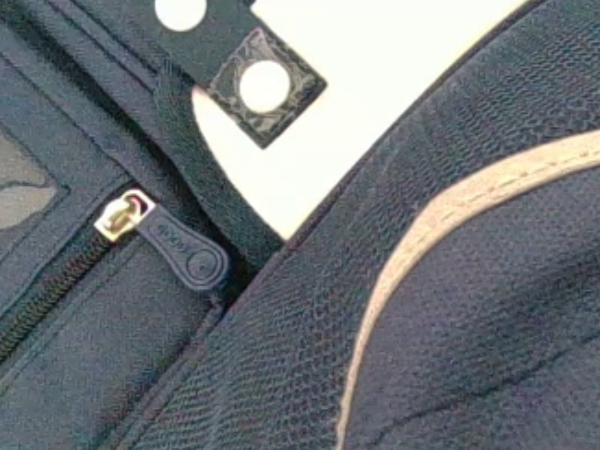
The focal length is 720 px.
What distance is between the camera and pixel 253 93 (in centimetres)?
22.6

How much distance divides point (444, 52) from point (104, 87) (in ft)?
0.365

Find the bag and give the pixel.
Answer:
(595, 305)

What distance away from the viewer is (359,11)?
0.220 m

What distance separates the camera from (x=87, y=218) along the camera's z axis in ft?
0.783

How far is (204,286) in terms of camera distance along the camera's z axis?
8.71 inches

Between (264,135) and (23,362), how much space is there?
10.5cm

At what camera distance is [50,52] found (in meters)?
0.266

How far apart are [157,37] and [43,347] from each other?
105mm

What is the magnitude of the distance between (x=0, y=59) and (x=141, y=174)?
71mm

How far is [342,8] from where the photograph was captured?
222 millimetres

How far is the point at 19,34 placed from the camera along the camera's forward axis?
269 mm

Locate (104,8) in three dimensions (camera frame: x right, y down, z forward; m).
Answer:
(-0.064, -0.071, 0.249)

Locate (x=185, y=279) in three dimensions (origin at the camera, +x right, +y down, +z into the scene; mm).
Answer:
(-35, 17, 223)

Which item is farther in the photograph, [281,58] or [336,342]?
[281,58]

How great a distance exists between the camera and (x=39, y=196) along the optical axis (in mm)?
246
